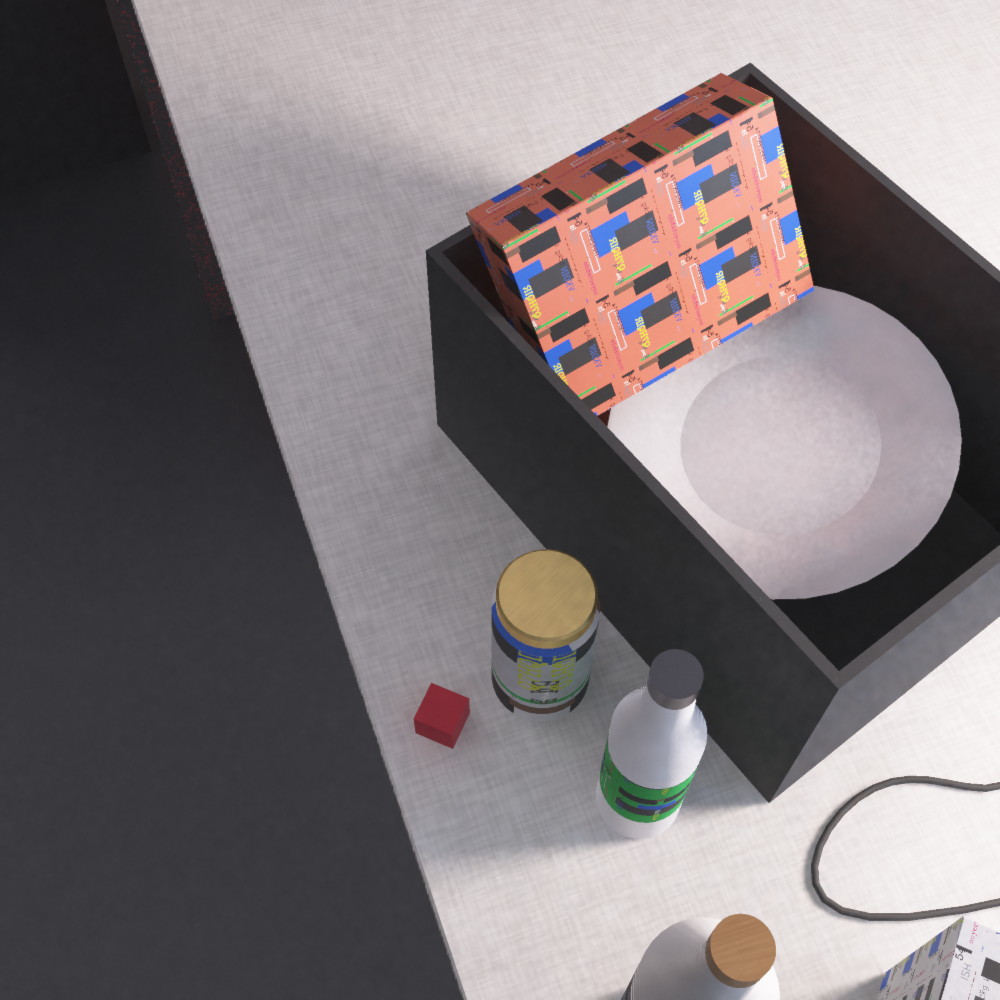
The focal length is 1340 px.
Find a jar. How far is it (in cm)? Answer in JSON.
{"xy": [543, 634], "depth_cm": 85.4}
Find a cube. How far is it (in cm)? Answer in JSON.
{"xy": [442, 715], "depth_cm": 95.0}
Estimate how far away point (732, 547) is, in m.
0.938
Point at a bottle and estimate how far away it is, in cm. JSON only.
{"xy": [653, 748], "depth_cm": 80.1}
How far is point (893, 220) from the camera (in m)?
0.957
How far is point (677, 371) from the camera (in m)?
0.996
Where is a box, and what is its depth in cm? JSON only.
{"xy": [650, 242], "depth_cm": 89.0}
